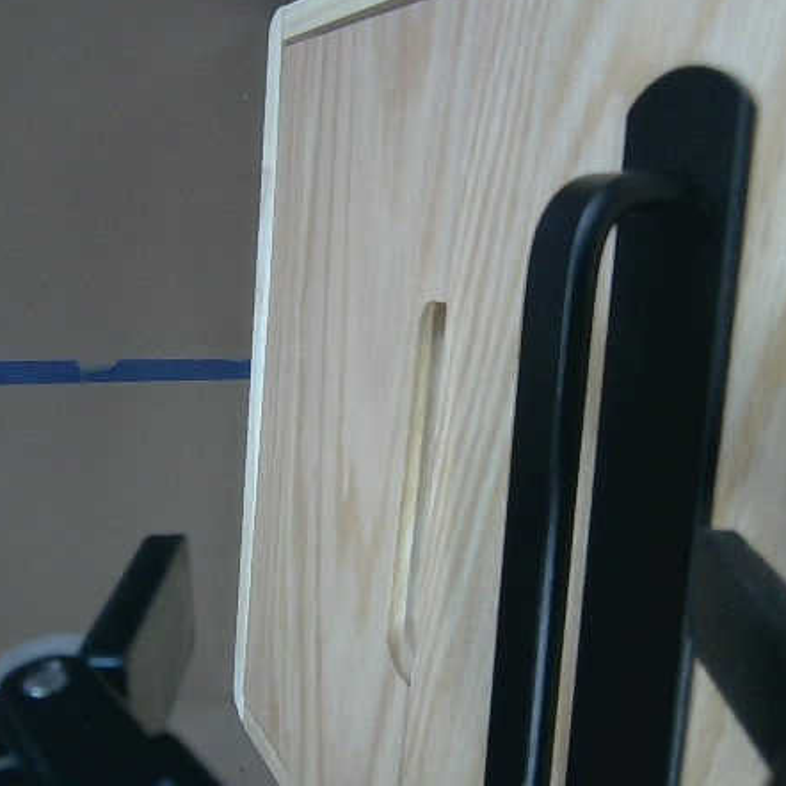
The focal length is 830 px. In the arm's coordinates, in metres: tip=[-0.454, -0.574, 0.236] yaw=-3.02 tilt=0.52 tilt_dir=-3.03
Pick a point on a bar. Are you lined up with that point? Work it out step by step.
Bar: pixel (605, 468)
Going straight down, the gripper lands at: (142, 350)
Error right in the image ≈ 0.044 m
Error up in the image ≈ 0.009 m (measured parallel to the ground, though from here the point appears below the landing spot)
Image right, in the arm's axes = (cos(yaw), sin(yaw)) = (cos(-3.02), sin(-3.02)) = (-0.993, -0.121)
Image up, in the arm's axes = (-sin(yaw), cos(yaw)) = (0.121, -0.993)
Move = error right × image right + error up × image up = 0.044 × (-0.993, -0.121) + 0.009 × (0.121, -0.993) = (-0.043, -0.014) m
New position = tip + move = (-0.454, -0.574) + (-0.043, -0.014) = (-0.497, -0.588) m
Length of the move = √((-0.043)² + (-0.014)²) = 0.045 m
Lined up (within 0.02 m)? 0.045 ≥ 0.02, so no
